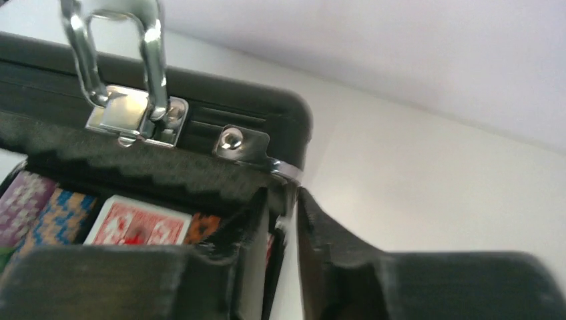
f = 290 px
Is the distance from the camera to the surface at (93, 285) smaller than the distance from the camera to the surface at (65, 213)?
Yes.
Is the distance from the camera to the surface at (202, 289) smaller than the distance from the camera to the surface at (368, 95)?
Yes.
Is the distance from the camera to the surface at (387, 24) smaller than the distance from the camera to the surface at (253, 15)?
Yes.
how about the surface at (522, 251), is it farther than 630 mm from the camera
No.
